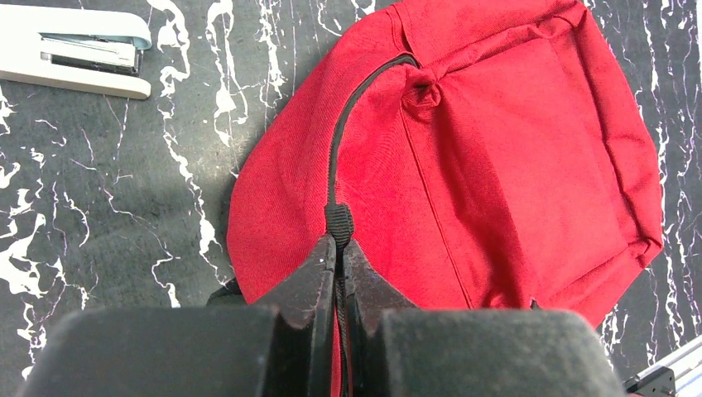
From the look of it, the surface at (357, 193) is 239 millimetres from the camera.
In this image, the depth of the surface at (328, 242) is roughly 131 millimetres.
The z-distance from the camera to the surface at (605, 149) is 381 millimetres.
